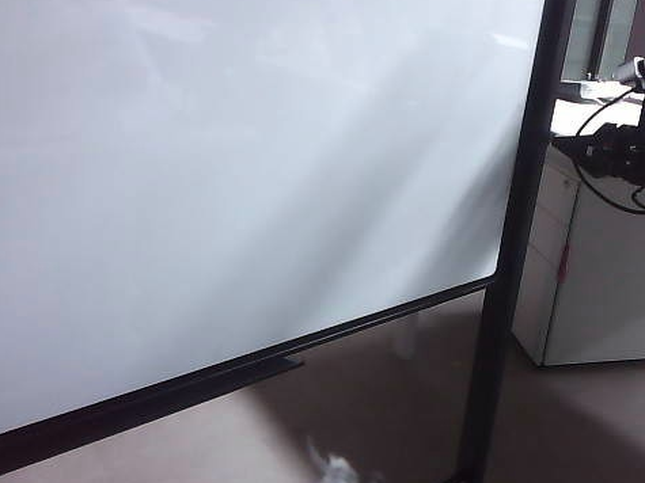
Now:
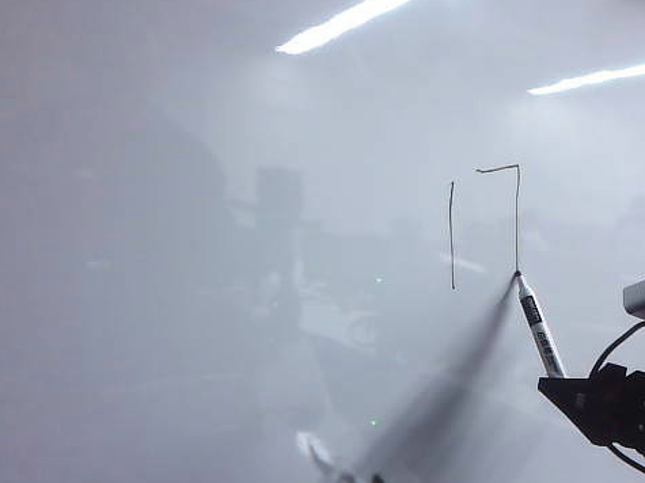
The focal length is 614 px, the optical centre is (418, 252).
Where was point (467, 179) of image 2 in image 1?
out of view
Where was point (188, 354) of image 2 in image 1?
out of view
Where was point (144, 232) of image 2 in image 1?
out of view
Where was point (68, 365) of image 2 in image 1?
out of view
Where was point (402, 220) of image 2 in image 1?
out of view
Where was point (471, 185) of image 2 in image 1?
out of view
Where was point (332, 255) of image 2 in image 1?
out of view
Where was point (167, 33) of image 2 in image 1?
out of view
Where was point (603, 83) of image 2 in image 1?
out of view
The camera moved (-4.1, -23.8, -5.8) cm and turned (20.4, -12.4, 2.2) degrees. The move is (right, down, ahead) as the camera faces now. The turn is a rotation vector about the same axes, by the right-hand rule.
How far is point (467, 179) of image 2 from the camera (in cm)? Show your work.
Match in image 1: out of view, so can't triangulate
Estimated depth ≈ 58.3 cm
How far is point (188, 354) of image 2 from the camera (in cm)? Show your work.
Match in image 1: out of view, so can't triangulate
Estimated depth ≈ 46.6 cm
